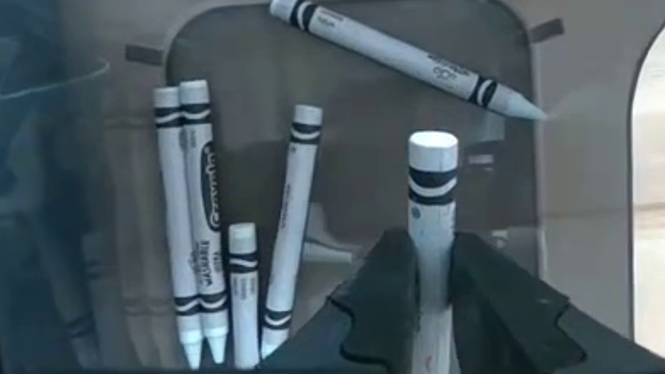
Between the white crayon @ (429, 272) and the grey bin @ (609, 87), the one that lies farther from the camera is the grey bin.
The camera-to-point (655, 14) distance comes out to 0.171 m.
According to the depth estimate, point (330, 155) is 0.179 m from the camera.
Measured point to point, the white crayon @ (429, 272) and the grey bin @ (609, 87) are 0.118 m apart.
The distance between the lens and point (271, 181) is 0.181 m.
